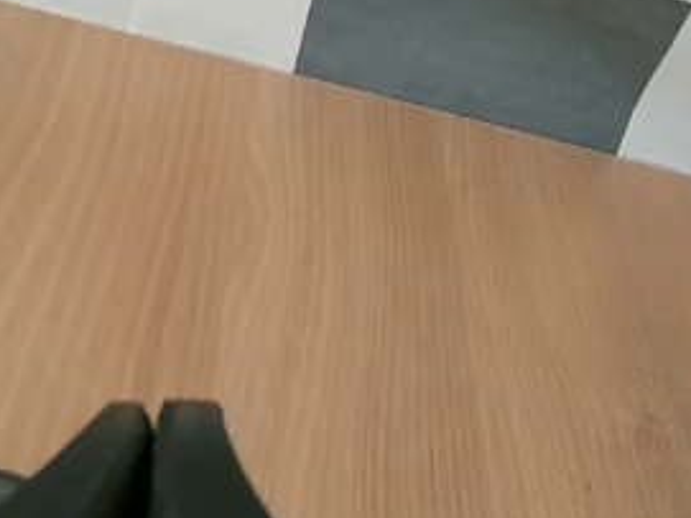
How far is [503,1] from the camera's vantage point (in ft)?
1.396

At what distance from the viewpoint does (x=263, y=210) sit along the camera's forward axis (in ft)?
1.186

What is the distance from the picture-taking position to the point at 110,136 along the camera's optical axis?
1.202 feet

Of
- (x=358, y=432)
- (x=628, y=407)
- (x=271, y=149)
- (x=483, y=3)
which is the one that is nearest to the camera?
(x=358, y=432)

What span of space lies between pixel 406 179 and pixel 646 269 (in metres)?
0.102

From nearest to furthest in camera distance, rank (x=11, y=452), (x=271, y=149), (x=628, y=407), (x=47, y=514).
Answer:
(x=47, y=514)
(x=11, y=452)
(x=628, y=407)
(x=271, y=149)

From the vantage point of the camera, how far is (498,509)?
0.293m

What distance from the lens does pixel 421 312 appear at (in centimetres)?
34.7

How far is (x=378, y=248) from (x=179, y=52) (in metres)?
0.135

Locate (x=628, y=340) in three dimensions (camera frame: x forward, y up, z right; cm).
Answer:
(36.9, -2.9, 10.1)

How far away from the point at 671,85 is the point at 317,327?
0.219 metres

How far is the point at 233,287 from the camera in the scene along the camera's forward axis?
32.7 cm

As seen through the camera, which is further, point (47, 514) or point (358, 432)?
point (358, 432)

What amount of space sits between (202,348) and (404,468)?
6.9 cm

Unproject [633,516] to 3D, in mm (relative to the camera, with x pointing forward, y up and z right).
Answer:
(307, -76, 85)

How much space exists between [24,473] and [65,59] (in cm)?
20.1

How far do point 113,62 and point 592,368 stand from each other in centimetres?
22.4

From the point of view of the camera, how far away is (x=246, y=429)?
0.285 meters

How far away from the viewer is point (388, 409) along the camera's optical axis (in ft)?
1.012

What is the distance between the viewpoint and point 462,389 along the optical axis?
32.5 cm

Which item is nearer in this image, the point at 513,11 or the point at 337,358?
the point at 337,358

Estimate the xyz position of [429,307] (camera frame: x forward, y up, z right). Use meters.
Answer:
(0.349, -0.016, 0.029)

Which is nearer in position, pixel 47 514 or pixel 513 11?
pixel 47 514
